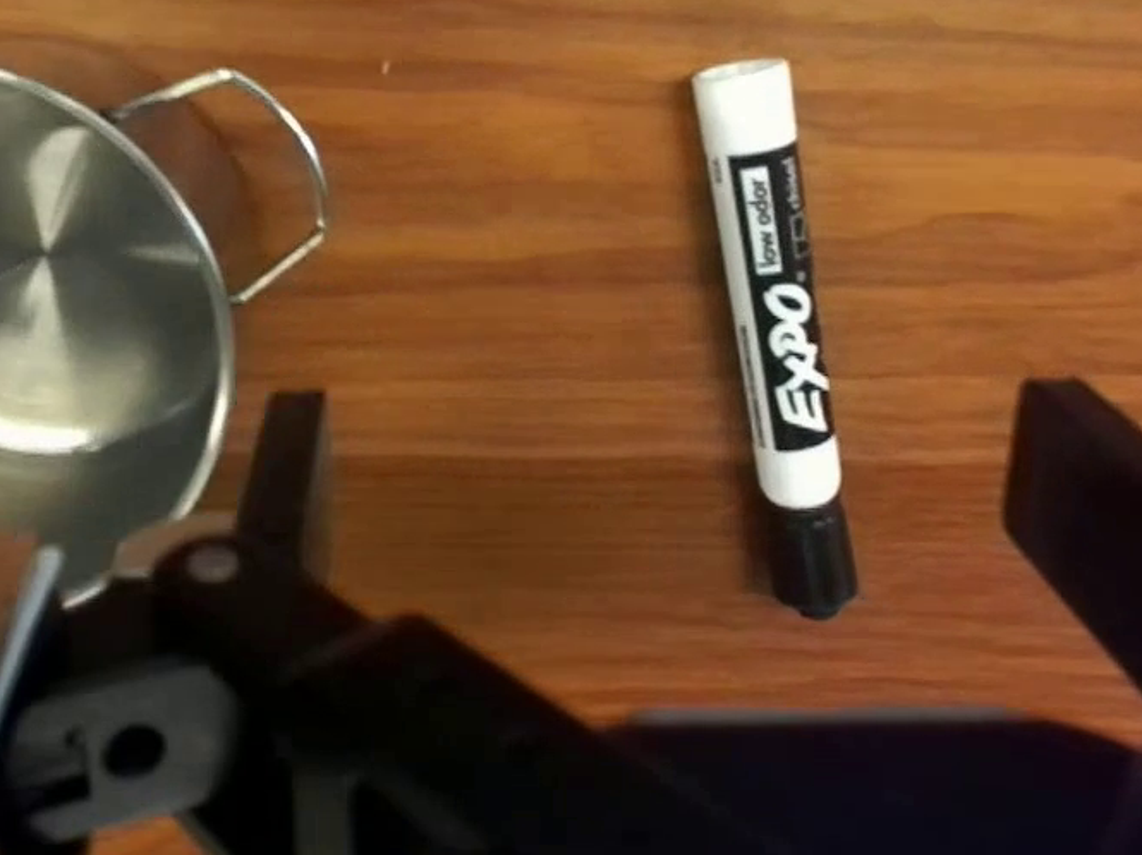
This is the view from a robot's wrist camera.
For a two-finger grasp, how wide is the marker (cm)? About 2 centimeters.
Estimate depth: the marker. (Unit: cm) Maybe 26 centimeters.
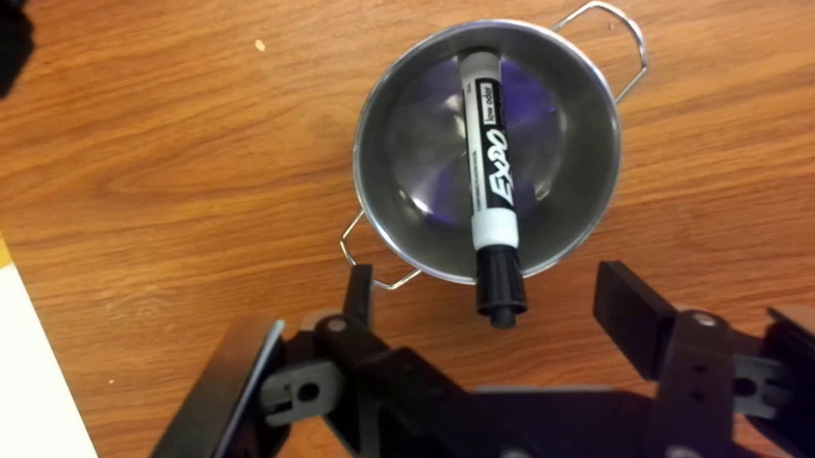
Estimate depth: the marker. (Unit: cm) Maybe 18 centimeters.
